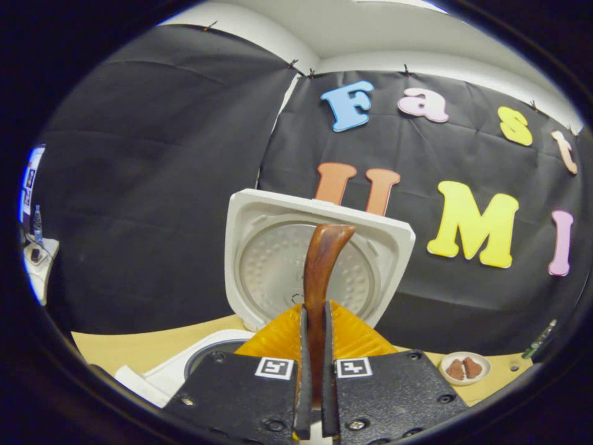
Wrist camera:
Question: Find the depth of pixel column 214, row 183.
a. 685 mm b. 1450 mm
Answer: a

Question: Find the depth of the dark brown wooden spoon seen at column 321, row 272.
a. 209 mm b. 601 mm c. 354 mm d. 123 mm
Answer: d

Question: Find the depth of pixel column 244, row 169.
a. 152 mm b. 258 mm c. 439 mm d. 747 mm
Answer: d

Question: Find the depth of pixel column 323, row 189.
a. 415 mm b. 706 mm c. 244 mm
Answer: b

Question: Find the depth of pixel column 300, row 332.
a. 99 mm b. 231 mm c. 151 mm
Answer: a

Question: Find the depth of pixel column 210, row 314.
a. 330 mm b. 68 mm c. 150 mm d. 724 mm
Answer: d

